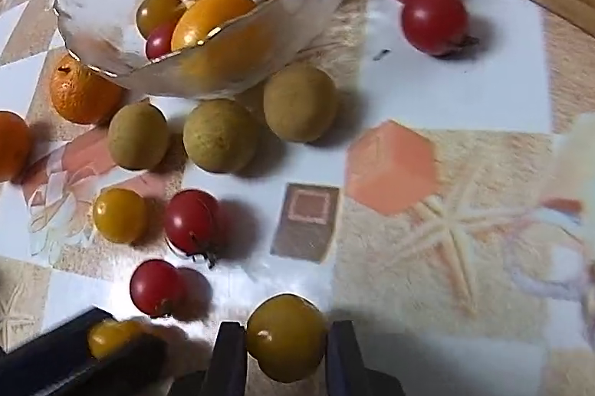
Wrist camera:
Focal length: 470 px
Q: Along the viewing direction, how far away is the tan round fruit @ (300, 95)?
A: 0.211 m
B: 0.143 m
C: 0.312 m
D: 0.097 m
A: B
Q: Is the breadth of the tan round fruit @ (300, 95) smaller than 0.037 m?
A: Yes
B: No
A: A
